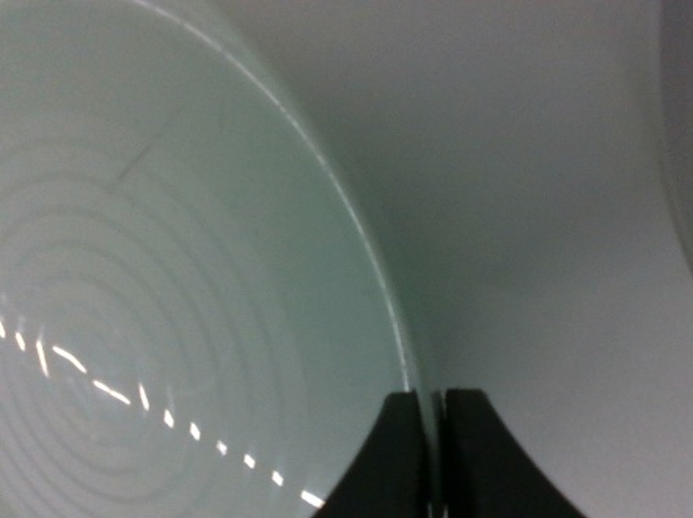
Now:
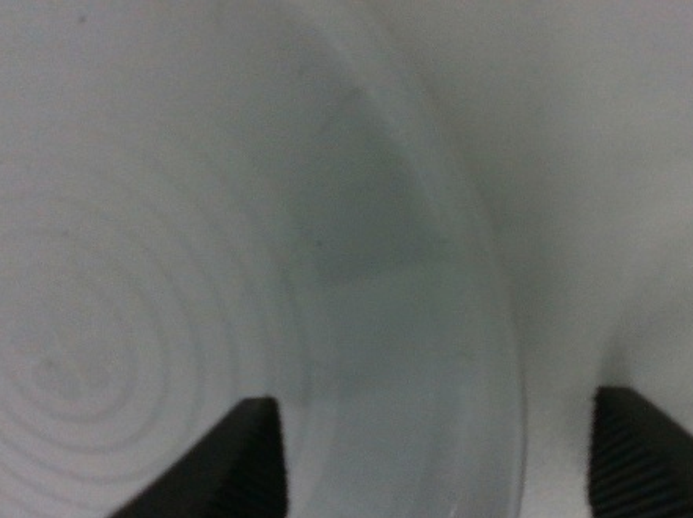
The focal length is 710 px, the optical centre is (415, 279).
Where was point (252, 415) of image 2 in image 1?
on the gripper
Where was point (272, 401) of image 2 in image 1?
on the gripper
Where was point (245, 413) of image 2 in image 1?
on the gripper
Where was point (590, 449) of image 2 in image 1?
on the gripper
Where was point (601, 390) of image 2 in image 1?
on the gripper
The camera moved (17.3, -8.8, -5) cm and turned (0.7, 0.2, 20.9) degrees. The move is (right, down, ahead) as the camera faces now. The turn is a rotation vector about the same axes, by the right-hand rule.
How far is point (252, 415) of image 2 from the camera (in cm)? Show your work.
Same point in image 1: it moves with the camera, so can't triangulate
Depth by eye ≈ 10.8 cm
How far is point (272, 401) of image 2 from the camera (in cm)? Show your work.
Same point in image 1: it moves with the camera, so can't triangulate
Depth by eye ≈ 11.6 cm
